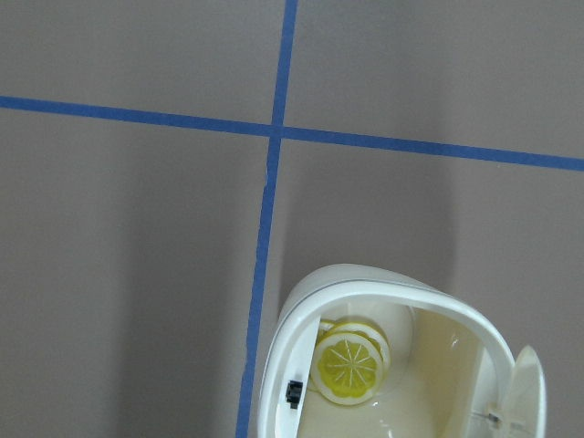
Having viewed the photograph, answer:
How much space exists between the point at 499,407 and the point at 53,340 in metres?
0.342

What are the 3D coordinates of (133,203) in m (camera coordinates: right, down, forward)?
(-0.135, -0.012, 0.357)

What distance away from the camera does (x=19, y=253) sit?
0.359m

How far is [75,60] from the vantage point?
356 millimetres

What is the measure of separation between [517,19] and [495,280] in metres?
0.219

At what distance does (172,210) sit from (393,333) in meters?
0.211

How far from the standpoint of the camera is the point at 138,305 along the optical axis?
1.175 feet

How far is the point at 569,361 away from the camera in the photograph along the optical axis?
354mm

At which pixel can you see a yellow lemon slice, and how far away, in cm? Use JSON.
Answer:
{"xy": [347, 365], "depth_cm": 33.7}

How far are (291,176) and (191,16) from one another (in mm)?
158

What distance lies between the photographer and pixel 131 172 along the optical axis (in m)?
0.357

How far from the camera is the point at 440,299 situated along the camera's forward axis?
219 mm

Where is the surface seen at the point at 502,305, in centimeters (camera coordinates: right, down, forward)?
(17.6, 7.4, 35.5)

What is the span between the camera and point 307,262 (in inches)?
13.99

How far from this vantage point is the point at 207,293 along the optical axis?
357mm
